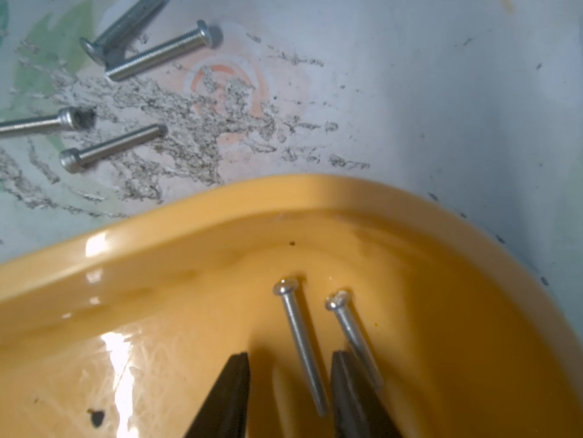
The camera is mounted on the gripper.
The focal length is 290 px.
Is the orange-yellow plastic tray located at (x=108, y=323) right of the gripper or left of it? left
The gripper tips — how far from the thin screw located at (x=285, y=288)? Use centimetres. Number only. 2
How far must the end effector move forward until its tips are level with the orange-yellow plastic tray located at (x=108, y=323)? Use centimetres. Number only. 1
